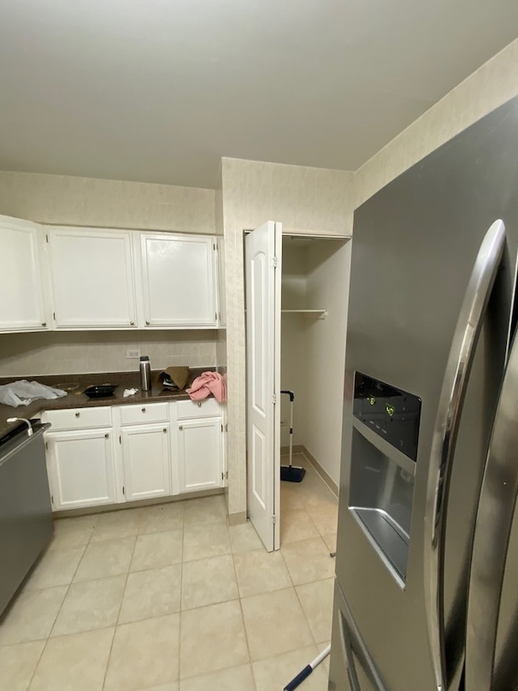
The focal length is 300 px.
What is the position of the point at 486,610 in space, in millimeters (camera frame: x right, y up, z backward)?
(291, -338, -374)

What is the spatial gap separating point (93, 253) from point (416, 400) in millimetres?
2445

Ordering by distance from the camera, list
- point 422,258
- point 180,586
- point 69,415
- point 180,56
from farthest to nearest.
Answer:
1. point 69,415
2. point 180,586
3. point 180,56
4. point 422,258

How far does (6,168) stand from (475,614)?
313 cm

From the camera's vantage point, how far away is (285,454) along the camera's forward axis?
3.28 metres

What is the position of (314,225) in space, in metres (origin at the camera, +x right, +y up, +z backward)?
(0.38, 0.83, -2.10)

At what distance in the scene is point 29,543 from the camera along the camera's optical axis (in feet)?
5.73

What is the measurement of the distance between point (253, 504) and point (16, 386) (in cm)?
196

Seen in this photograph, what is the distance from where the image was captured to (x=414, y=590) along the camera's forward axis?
1.83 ft

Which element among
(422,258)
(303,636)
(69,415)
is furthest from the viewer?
(69,415)

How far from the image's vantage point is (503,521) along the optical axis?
1.17ft

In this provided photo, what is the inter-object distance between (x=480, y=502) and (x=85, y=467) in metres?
2.47

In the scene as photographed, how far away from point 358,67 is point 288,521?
263 centimetres

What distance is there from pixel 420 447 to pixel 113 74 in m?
1.77

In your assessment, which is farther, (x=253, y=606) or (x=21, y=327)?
(x=21, y=327)

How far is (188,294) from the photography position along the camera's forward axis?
245cm

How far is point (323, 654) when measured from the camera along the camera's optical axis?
132 cm

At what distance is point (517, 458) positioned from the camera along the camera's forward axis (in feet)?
1.12

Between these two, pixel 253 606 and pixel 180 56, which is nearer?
pixel 180 56

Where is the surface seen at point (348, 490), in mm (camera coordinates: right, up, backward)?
(258, -417, -856)

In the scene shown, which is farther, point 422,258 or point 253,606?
point 253,606

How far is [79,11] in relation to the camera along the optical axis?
104 centimetres

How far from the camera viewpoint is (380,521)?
2.61 ft
